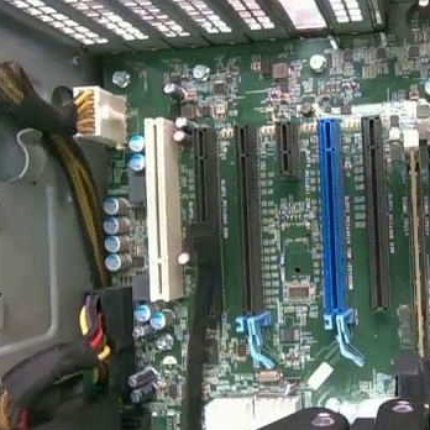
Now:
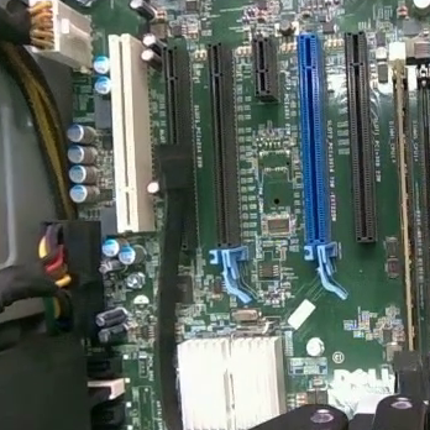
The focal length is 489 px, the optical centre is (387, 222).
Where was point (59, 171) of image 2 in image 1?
[96, 241]
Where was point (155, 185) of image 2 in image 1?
[185, 257]
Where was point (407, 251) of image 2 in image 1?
[419, 320]
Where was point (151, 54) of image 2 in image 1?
[182, 135]
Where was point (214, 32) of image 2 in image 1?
[240, 113]
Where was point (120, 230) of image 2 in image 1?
[152, 299]
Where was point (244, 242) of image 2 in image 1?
[266, 308]
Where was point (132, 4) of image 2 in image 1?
[166, 89]
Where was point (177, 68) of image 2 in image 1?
[206, 148]
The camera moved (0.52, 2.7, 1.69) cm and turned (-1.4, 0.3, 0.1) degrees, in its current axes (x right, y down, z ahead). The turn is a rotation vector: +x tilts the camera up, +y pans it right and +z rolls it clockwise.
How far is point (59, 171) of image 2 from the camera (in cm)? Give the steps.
Same point in image 1: (96, 241)
Lens distortion: too large to triangulate
Depth ≈ 21.9 cm
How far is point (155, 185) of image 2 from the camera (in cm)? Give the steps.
Same point in image 1: (185, 257)
Lens distortion: small
Without the rotation = (185, 257) rotated by (1.4, -0.3, -0.1) degrees = (182, 245)
Parallax in y = 245 - 185 = 60 px
Pixels from centre = 245 - 222 = 23 px
Depth = (focal length × move down - pixels from centre × move ahead) / parallax = (489 × 2.7 - 23 × 1.69) / 60 = (1320.3 - 38.87) / 60 = 1281.43 / 60 = 21.4 cm
